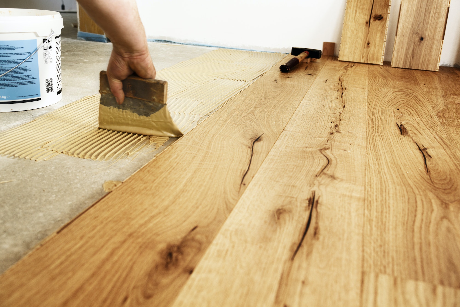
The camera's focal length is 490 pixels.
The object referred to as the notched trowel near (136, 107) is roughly 0.21 m long.
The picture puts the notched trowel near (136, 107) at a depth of 1.14 m.
